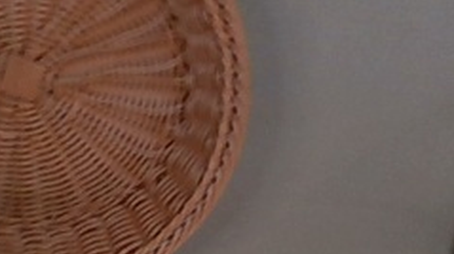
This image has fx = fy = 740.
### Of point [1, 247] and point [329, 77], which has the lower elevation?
Point [329, 77]

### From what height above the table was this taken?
About 19.9 inches

